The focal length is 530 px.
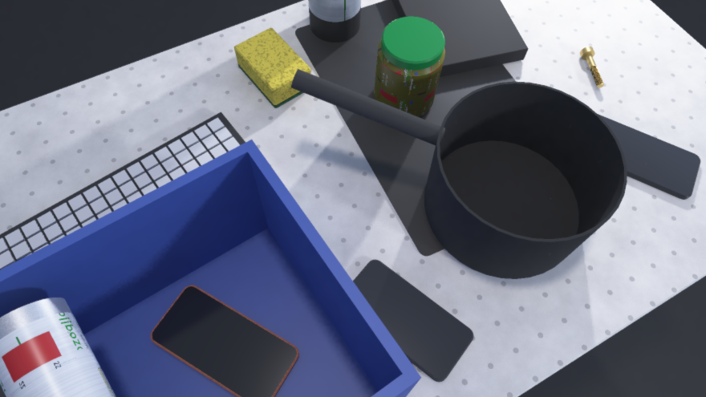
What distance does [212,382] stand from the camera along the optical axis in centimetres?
55.5

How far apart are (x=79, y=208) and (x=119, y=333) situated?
6.39 inches

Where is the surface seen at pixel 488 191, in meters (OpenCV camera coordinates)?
(0.170, -0.009, 0.668)

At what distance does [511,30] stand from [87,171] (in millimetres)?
611

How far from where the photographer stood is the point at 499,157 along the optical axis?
2.270ft

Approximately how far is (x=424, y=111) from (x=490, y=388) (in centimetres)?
35.5

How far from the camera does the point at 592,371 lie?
1.322 m

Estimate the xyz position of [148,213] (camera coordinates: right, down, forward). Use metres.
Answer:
(-0.183, 0.014, 0.477)

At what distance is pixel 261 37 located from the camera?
73.5 cm

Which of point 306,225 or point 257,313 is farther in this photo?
point 257,313

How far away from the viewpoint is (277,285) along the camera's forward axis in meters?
0.606

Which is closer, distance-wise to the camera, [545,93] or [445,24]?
[545,93]

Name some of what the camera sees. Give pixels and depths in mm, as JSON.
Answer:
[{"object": "pot", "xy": [507, 172], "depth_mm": 682}, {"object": "phone", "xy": [225, 346], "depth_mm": 565}, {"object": "sponge", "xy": [270, 66], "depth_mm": 711}]

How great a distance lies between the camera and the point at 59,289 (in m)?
0.485

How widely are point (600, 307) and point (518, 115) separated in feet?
0.805

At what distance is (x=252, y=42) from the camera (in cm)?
73.1

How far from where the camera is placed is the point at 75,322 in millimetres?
449

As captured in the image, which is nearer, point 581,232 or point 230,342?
point 230,342
